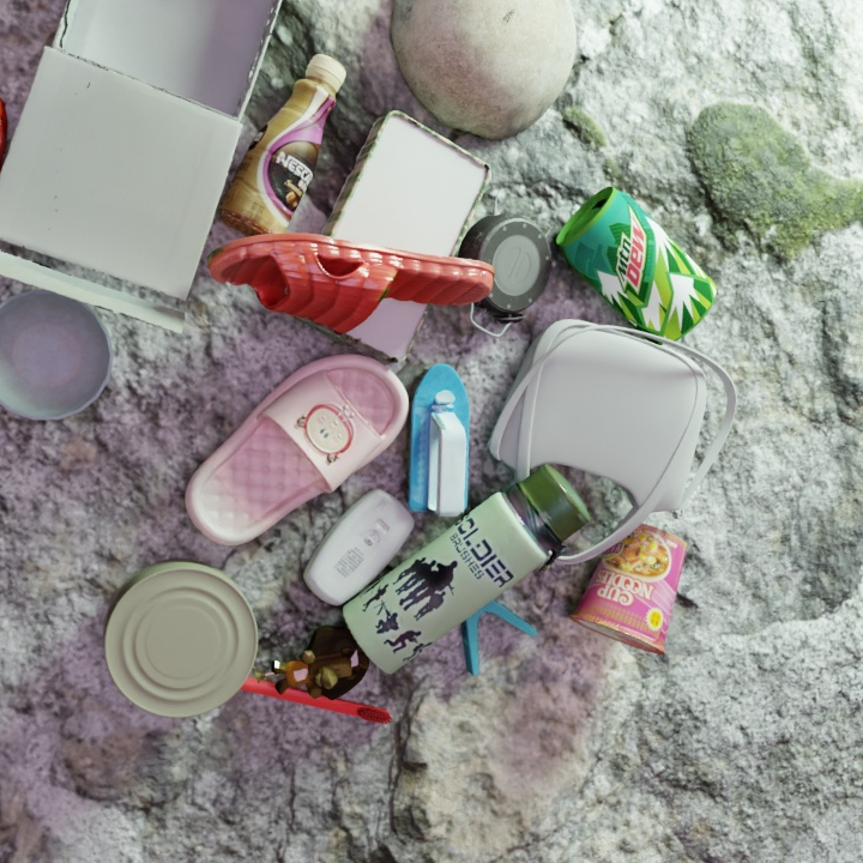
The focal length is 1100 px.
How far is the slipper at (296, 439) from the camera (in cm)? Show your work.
Edge pixels: (195, 527), (390, 370)
True size parallel to the image plane ≈ 22.1 cm
Size in the image = sqrt((390 - 195)^2 + (527 - 370)^2) = 250 px
Distance = focal length * true size / size in the image = 1100 * 22.1 / 250 = 97.2 cm
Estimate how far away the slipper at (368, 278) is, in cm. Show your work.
Edge pixels: (212, 256), (482, 299)
True size parallel to the image plane ≈ 22.5 cm
Size in the image = sqrt((482 - 212)^2 + (299 - 256)^2) = 273 px
Distance = focal length * true size / size in the image = 1100 * 22.5 / 273 = 90.7 cm
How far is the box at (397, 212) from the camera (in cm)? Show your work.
Edge pixels: (442, 135), (346, 338)
True size parallel to the image plane ≈ 20.2 cm
Size in the image = sqrt((442 - 346)^2 + (338 - 135)^2) = 225 px
Distance = focal length * true size / size in the image = 1100 * 20.2 / 225 = 98.8 cm
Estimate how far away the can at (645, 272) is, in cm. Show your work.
Edge pixels: (577, 209), (697, 324)
True size parallel to the image plane ≈ 15.8 cm
Size in the image = sqrt((697 - 577)^2 + (324 - 209)^2) = 166 px
Distance = focal length * true size / size in the image = 1100 * 15.8 / 166 = 104.7 cm
